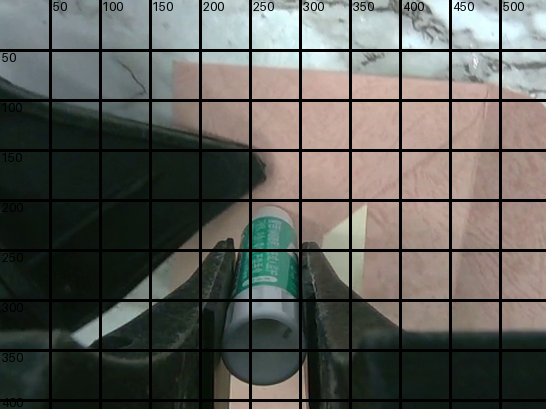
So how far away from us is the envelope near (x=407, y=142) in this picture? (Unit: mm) About 159 millimetres.
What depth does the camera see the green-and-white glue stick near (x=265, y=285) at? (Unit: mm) About 115 millimetres.
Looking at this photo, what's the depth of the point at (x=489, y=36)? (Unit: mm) About 146 millimetres.
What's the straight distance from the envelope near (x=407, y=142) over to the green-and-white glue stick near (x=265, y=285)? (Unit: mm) About 77 millimetres.
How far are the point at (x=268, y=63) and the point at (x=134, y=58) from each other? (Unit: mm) About 50 millimetres.
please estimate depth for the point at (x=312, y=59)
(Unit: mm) About 159 millimetres.
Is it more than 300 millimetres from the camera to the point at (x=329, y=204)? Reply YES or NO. NO.
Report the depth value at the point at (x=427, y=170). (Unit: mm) About 161 millimetres.
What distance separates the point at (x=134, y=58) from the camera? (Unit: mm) About 171 millimetres.
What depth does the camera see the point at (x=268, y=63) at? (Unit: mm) About 162 millimetres.
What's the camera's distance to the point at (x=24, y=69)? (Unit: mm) About 181 millimetres.
